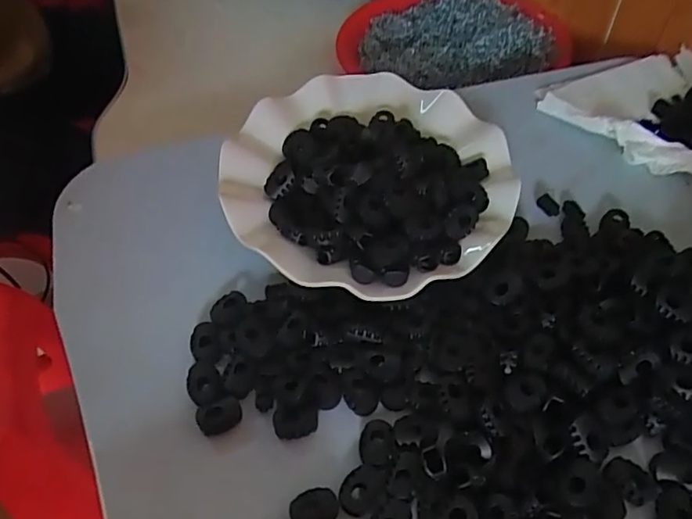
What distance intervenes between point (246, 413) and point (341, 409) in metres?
0.047

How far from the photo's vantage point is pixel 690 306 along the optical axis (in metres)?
0.290

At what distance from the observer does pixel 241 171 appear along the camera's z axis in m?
0.364

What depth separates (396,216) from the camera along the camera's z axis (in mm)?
312

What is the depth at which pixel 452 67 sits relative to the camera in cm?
51.2

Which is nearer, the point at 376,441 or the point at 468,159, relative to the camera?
the point at 376,441

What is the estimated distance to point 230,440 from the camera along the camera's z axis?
278 mm

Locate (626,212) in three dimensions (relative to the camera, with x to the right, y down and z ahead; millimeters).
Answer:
(173, -29, 350)

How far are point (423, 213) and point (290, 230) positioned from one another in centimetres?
7.7

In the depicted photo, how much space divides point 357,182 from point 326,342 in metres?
0.090

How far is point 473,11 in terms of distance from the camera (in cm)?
54.3

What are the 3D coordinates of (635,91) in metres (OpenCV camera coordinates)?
(0.214, -0.124, 0.422)

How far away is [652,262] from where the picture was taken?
30.9 centimetres

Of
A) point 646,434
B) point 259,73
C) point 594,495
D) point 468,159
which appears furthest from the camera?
point 259,73

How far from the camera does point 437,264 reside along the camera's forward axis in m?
0.304

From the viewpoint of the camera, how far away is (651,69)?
437mm

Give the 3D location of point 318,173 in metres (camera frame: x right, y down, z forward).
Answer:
(-0.017, -0.052, 0.343)

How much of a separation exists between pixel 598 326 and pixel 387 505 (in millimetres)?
136

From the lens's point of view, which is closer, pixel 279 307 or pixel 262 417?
pixel 262 417

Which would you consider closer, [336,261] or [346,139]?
[336,261]

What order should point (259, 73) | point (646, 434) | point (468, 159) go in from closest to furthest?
point (646, 434)
point (468, 159)
point (259, 73)

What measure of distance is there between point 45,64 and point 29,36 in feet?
0.126

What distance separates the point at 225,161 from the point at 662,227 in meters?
0.275
